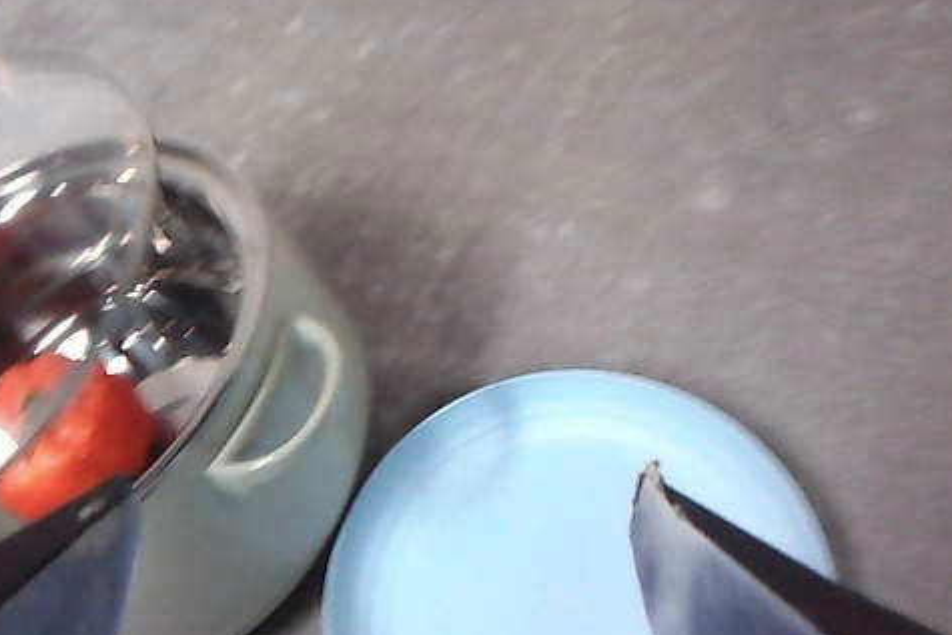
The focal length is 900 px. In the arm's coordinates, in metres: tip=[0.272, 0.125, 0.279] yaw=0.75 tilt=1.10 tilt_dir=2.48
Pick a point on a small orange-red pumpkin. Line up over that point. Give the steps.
Small orange-red pumpkin: pixel (67, 431)
Spot straight below the gripper: below the image
Gap right in the image ≈ -0.192 m
Gap up in the image ≈ 0.149 m
Image right, in the arm's axes = (cos(yaw), sin(yaw)) = (cos(0.75), sin(0.75)) = (0.732, 0.682)
Image up, in the arm's axes = (-sin(yaw), cos(yaw)) = (-0.682, 0.732)
Move = gap right × image right + gap up × image up = -0.192 × (0.732, 0.682) + 0.149 × (-0.682, 0.732) = (-0.242, -0.022) m
Goal = tip + move = (0.272, 0.125) + (-0.242, -0.022) = (0.030, 0.103) m
Distance to move = √((-0.242)² + (-0.022)²) = 0.243 m
Lined up before moving (within 0.02 m)? 0.243 ≥ 0.02, so no
